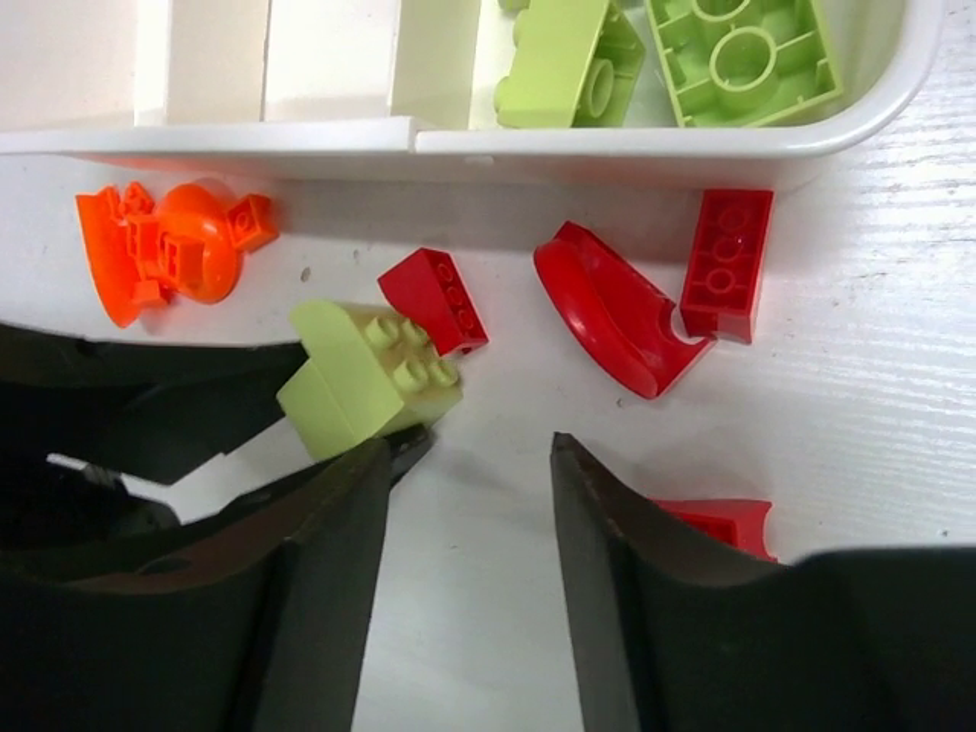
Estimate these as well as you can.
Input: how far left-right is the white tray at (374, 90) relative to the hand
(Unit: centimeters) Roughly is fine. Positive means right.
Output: -3
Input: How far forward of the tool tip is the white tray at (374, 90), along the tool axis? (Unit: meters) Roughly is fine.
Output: 0.11
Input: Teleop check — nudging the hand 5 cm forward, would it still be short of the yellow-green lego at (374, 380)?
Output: Nope
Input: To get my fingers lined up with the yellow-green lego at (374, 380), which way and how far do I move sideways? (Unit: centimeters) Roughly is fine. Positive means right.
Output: -3
